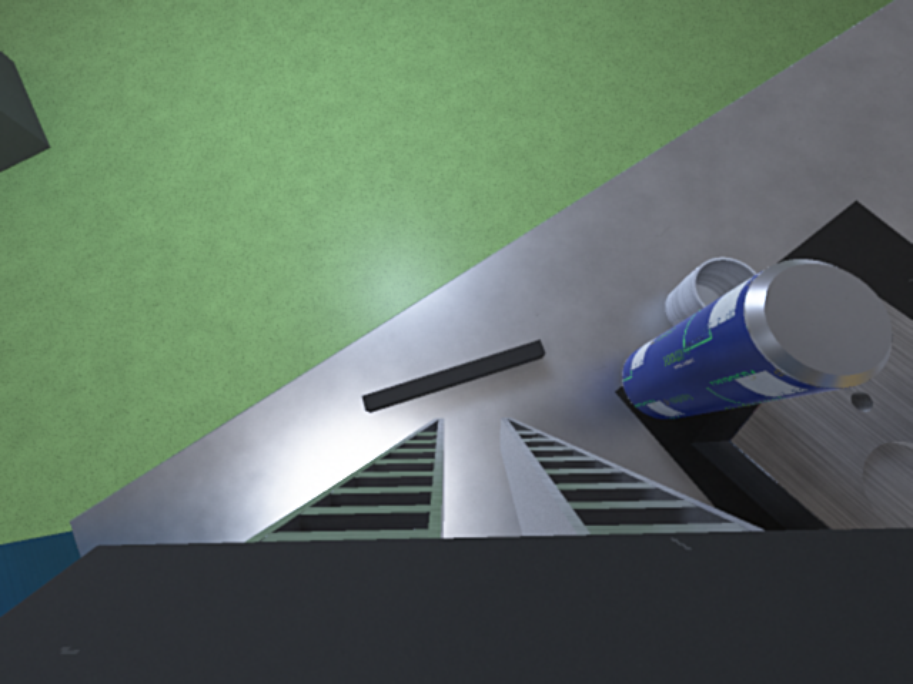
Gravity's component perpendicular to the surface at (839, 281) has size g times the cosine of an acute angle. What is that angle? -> 0 deg
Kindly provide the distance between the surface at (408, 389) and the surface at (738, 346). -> 18.6 cm
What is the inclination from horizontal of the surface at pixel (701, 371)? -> 90 deg
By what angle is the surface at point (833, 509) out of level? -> 0 deg
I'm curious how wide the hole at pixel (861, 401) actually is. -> 1.2 cm
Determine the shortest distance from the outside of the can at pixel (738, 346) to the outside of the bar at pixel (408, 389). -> 5.6 cm
